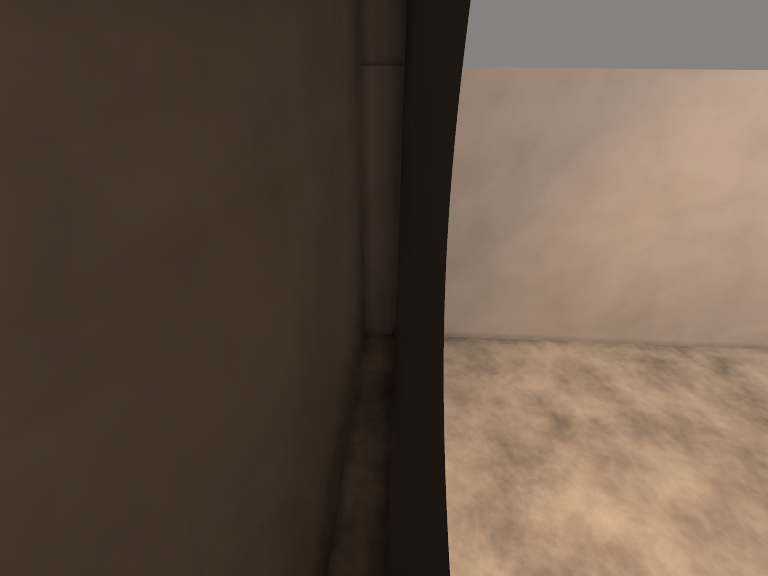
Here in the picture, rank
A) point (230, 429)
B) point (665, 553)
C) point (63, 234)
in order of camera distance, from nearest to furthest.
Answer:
point (63, 234)
point (230, 429)
point (665, 553)

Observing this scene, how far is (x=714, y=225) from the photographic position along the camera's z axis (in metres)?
1.79

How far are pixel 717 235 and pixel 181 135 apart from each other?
248.5 centimetres

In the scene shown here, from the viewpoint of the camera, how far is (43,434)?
192mm

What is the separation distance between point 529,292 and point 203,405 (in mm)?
2004

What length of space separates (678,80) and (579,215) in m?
0.66

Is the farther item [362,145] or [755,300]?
[755,300]

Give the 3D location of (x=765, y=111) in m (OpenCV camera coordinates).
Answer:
(1.712, -0.792, 1.519)

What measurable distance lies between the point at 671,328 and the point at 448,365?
144.3 centimetres

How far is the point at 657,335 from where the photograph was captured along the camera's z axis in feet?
7.08

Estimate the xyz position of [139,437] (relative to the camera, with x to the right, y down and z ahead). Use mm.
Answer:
(-192, 117, 266)

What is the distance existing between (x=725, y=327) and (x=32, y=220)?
9.905ft

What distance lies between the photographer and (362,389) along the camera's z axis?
6.046 ft

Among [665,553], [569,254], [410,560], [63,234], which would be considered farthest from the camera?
[569,254]

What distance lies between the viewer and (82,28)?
20.7cm

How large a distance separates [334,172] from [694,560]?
1.80 m

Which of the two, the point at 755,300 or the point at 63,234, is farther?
the point at 755,300

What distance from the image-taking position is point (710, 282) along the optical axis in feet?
6.41

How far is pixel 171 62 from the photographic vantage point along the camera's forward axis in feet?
0.94

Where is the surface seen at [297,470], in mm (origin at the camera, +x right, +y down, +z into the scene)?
(-185, 390, 723)

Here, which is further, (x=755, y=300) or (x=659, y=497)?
(x=755, y=300)

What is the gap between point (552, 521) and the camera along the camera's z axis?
1288mm

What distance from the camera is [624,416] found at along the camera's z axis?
170.9 cm
